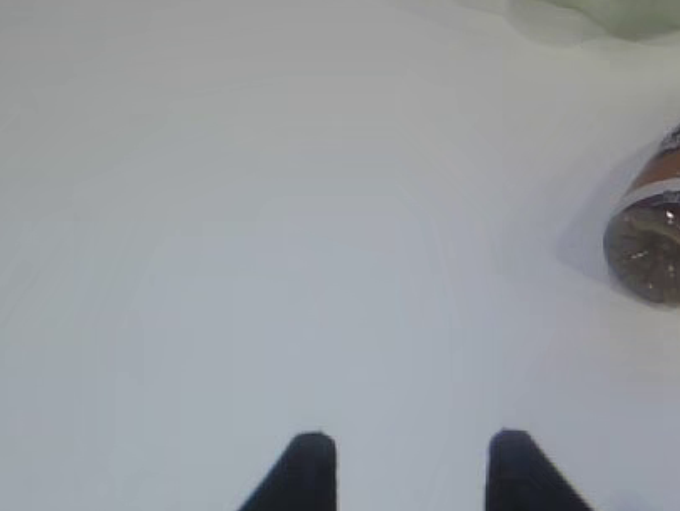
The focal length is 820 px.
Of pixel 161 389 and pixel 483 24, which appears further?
pixel 483 24

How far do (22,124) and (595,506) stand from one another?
0.393 m

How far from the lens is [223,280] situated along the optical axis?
1.394 feet

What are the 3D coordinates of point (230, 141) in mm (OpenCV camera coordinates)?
(-64, -67, 490)

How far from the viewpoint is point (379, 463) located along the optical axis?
0.354m

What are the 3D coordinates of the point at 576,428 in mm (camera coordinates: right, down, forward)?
(103, 75, 352)

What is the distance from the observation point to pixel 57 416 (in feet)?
1.268

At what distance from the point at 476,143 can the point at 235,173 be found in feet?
0.453

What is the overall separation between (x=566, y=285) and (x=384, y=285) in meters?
0.091

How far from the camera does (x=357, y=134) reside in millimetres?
482

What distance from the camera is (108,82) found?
0.534m

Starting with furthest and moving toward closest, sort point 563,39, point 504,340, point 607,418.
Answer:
1. point 563,39
2. point 504,340
3. point 607,418

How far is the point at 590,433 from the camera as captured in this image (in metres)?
0.351

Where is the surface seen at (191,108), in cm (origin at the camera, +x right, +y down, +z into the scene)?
(-8.9, -8.9, 51.1)

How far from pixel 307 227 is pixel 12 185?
0.571 ft

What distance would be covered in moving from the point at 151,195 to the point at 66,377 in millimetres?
117

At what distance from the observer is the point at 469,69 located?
20.01 inches

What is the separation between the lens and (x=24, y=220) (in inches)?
18.36

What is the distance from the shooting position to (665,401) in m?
0.356

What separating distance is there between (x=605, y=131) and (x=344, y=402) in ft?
0.727

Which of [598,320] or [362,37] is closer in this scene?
[598,320]

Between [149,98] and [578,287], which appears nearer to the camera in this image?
[578,287]

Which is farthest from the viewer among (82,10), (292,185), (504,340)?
(82,10)
